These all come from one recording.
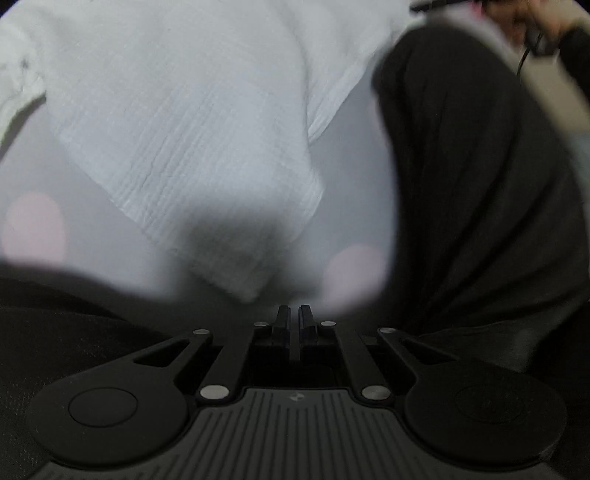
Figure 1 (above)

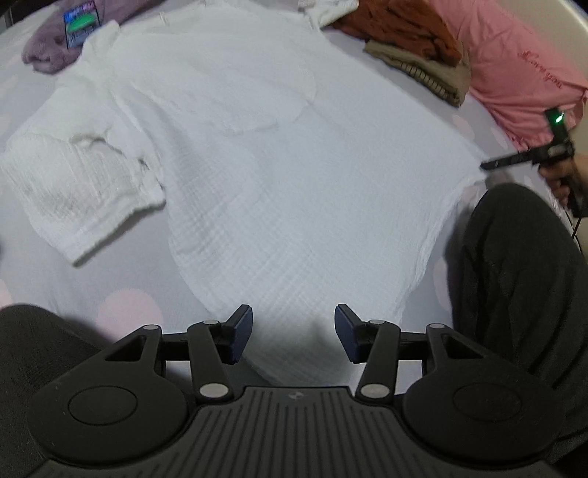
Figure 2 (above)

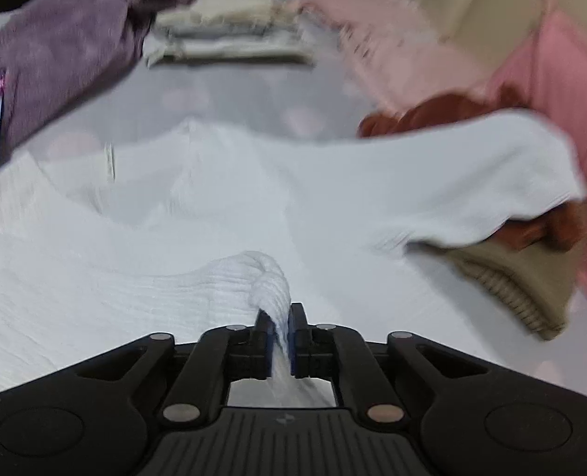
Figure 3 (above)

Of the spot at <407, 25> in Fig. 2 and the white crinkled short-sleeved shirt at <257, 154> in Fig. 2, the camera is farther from the spot at <407, 25> in Fig. 2.
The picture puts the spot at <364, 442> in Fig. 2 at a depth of 44 millimeters.
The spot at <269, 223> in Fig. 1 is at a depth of 197 millimeters.
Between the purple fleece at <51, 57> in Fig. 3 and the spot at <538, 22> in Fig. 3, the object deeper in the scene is the spot at <538, 22> in Fig. 3.
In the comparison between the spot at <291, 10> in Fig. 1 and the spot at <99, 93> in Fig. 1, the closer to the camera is the spot at <99, 93> in Fig. 1.
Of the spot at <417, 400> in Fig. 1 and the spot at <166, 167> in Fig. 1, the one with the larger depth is the spot at <166, 167> in Fig. 1.
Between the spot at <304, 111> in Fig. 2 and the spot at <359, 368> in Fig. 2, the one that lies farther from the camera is the spot at <304, 111> in Fig. 2.
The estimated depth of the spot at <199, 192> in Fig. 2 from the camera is 246 millimeters.
